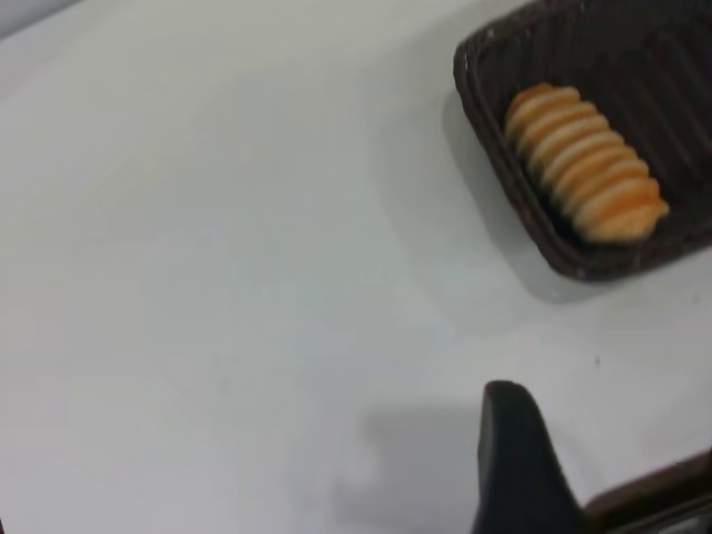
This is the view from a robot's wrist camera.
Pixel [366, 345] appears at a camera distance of 54.0 centimetres.
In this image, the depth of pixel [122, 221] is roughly 58.9 centimetres.
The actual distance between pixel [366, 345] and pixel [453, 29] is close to 27.6 centimetres.
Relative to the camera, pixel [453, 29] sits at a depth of 57.8 centimetres.
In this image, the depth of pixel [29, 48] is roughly 63.2 centimetres.
